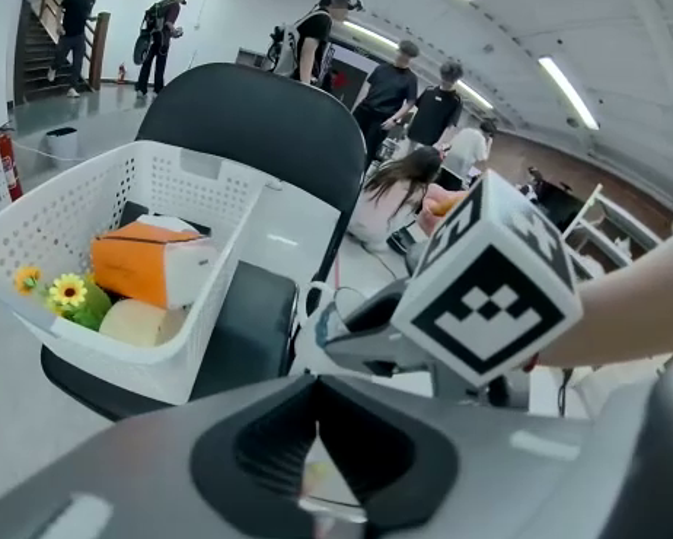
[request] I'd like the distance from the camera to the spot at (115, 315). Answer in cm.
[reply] About 17.0 centimetres
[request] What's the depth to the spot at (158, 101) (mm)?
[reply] About 265 millimetres
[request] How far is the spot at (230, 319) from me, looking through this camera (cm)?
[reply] About 36.0 centimetres
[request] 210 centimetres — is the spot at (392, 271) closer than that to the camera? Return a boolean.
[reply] True
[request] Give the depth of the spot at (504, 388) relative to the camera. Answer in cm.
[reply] About 13.9 centimetres
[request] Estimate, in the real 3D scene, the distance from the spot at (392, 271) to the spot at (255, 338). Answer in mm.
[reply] About 1361 millimetres
